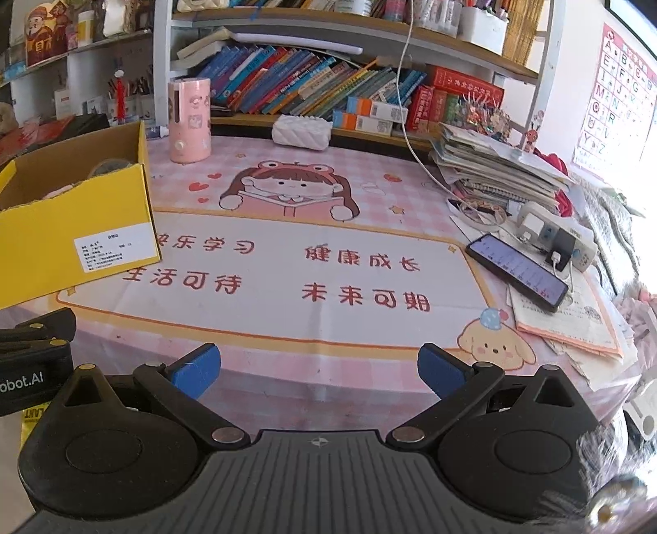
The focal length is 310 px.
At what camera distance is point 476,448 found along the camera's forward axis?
0.048 metres

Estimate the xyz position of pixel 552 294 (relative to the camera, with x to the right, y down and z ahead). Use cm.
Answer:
(30.6, 2.8, 31.3)

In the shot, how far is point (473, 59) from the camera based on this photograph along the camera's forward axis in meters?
0.578

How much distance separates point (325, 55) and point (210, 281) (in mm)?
628

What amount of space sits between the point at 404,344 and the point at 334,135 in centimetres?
56.7

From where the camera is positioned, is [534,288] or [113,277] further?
[534,288]

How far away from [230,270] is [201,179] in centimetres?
24.0

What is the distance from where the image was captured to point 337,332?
0.268 m

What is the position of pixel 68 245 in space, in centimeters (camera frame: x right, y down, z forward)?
(-24.8, -2.7, 22.9)

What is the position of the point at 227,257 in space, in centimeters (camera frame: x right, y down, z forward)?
(-9.9, -1.7, 32.6)

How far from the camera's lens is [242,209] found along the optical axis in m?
0.407

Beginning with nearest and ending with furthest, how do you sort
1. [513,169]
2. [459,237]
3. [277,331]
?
1. [277,331]
2. [459,237]
3. [513,169]

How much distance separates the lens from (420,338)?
0.272m

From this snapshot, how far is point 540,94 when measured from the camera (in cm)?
49.9

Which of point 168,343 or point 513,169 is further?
point 513,169

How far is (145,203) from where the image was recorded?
25.7 cm

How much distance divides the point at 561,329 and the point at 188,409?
15.69 inches

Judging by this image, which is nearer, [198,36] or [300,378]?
[300,378]

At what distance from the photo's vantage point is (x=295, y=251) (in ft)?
1.146

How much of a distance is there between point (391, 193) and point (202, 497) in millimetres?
522

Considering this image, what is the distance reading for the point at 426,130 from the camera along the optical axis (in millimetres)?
718

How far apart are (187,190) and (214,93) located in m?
0.414

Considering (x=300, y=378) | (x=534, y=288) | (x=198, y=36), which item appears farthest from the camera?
(x=198, y=36)
